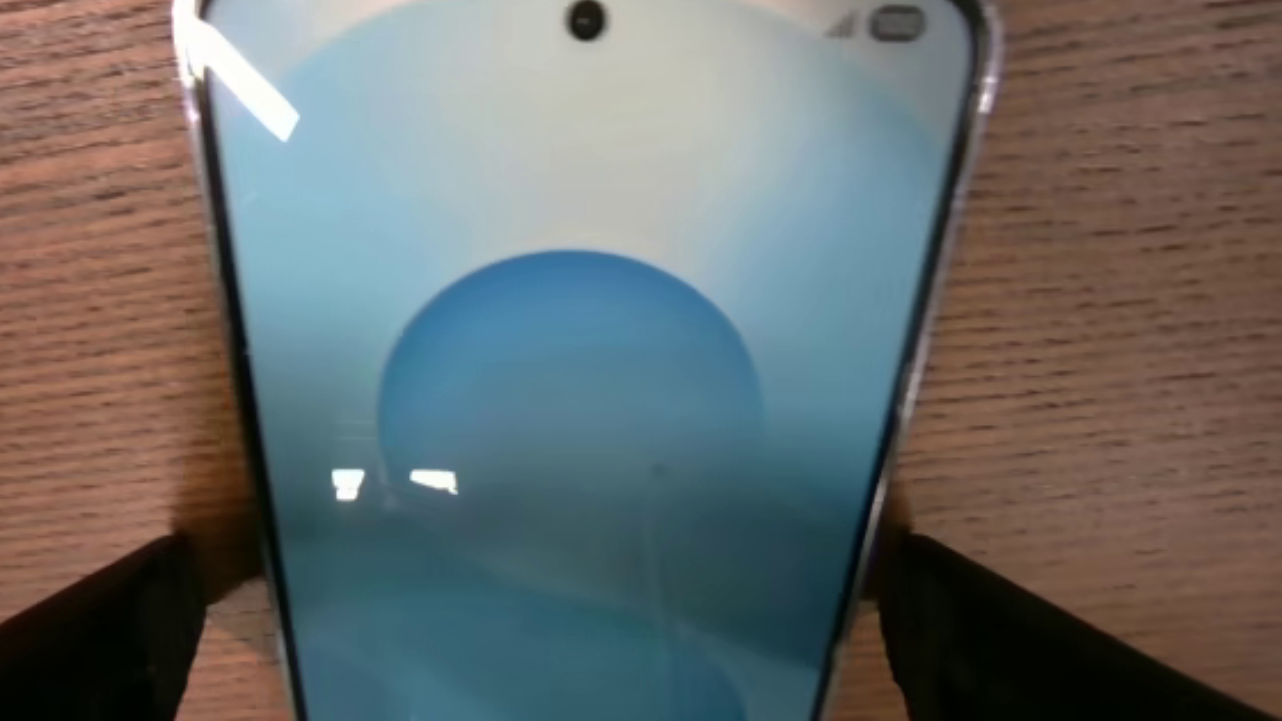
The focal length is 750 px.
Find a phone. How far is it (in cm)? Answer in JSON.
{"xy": [582, 163], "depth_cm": 7.1}
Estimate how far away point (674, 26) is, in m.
0.07
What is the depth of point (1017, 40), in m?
0.07
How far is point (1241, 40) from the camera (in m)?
0.07
